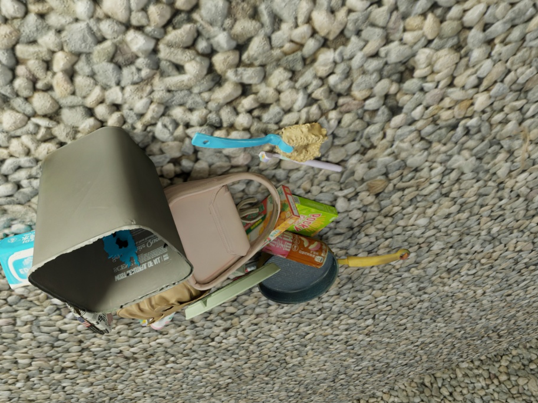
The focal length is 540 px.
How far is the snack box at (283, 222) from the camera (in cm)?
109.5
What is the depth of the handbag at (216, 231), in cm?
100.2
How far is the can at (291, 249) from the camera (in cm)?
117.5
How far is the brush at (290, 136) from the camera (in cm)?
90.7
